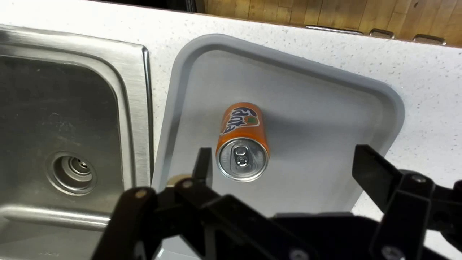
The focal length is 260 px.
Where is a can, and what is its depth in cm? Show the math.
Pixel: (243, 151)
Edges: (219, 137), (267, 147)
Apparent size = sqrt((267 - 219)^2 + (147 - 137)^2) = 49 px
Actual size: about 5.2 cm
Distance from the camera = focal length * actual size / apparent size = 260 * 5.2 / 49 = 27.6 cm
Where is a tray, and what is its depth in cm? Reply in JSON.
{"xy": [332, 109], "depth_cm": 34.8}
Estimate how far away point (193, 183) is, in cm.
11.6
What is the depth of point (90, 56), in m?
0.335
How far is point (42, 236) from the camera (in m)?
0.450
